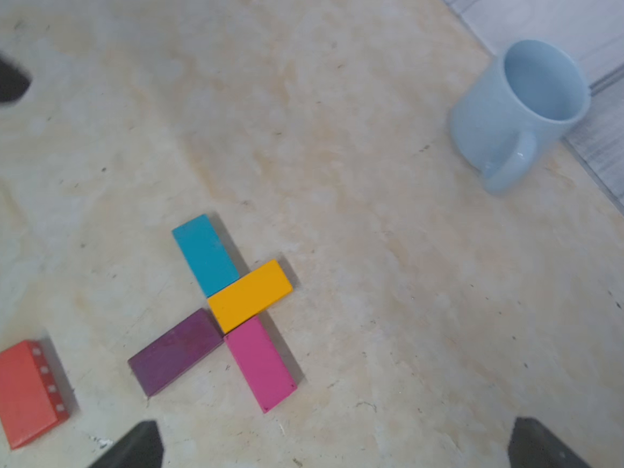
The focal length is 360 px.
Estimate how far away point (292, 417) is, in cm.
26.8
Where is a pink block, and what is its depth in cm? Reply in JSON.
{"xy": [251, 346], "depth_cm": 26.6}
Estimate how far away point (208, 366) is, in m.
0.269
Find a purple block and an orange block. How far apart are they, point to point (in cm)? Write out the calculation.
Purple block: pixel (191, 340), depth ≈ 26.1 cm
Orange block: pixel (266, 284), depth ≈ 28.2 cm
Offset in the image plane ≈ 6.0 cm
Depth offset = 28.2 − 26.1 = 2.1 cm
Total distance = √(offset in the image plane² + depth offset²) = √(6.0² + 2.1²) = 6.4 cm
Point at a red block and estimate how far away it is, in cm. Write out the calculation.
Pixel: (19, 373)
Edges: (8, 348), (41, 435)
Apparent size = √((41 − 8)² + (435 − 348)²) = 93 px
Actual size ≈ 5.7 cm
Distance from the camera = focal length × actual size / apparent size = 360 × 5.7 / 93 = 22.1 cm
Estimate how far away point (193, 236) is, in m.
0.285
